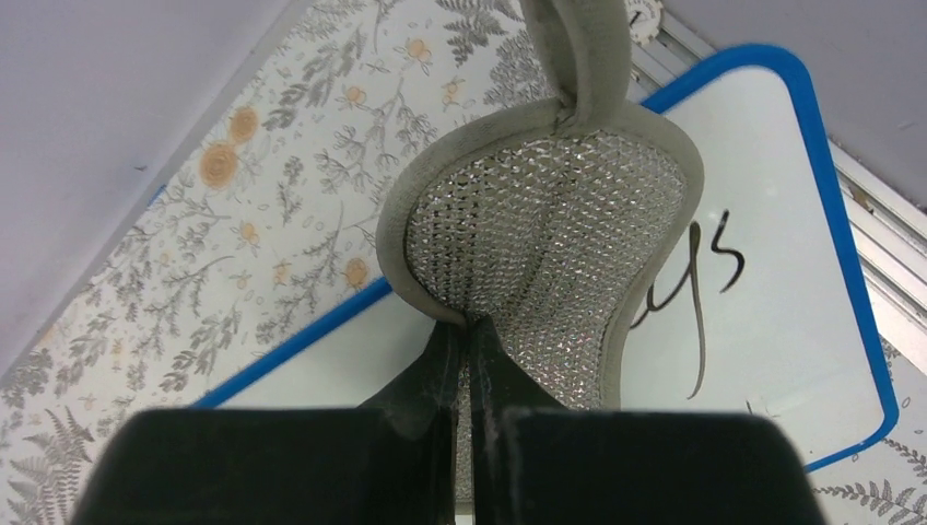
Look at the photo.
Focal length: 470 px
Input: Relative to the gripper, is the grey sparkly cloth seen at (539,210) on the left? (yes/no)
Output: no
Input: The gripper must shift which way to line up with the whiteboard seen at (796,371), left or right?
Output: My answer: right.
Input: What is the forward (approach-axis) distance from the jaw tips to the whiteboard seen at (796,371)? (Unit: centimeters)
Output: Approximately 0.7 cm.
